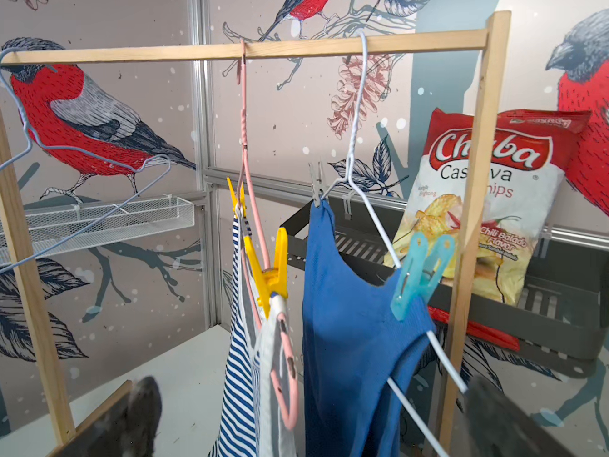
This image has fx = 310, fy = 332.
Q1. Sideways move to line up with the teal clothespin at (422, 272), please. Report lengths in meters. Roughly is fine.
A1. Right 0.06 meters

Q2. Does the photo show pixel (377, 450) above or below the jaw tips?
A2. Below

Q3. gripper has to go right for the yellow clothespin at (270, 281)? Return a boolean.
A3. False

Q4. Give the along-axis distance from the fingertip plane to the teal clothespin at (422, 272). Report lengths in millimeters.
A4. 79 millimeters

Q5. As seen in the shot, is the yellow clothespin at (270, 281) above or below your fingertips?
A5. Above

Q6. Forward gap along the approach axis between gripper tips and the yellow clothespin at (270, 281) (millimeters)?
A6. 82 millimeters

